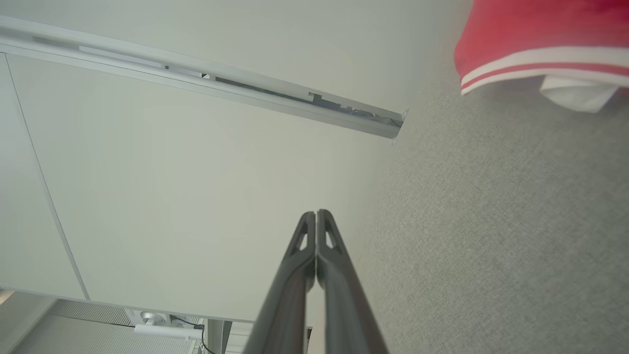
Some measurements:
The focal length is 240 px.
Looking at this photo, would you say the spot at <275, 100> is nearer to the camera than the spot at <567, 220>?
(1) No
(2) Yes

(1)

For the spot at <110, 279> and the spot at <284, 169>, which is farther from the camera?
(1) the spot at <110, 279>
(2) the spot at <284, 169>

(1)

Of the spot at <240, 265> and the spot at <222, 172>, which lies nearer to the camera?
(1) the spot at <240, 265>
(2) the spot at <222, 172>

(2)

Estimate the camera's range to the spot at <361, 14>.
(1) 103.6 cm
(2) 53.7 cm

(2)

